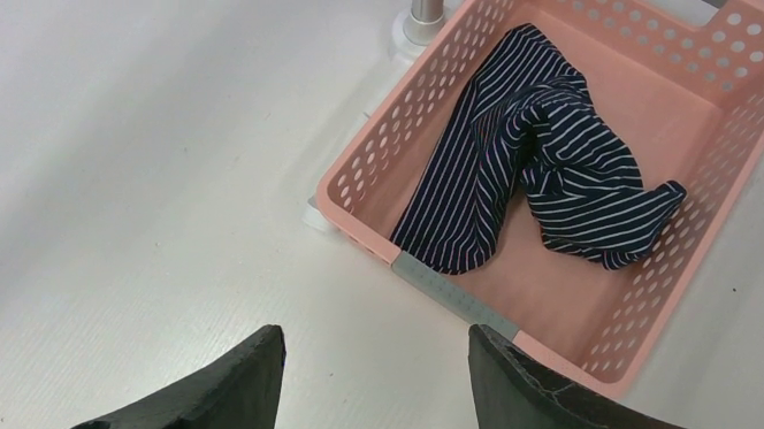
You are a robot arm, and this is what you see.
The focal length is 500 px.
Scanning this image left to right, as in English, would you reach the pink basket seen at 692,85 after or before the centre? After
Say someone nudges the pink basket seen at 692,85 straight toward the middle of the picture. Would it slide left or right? Left
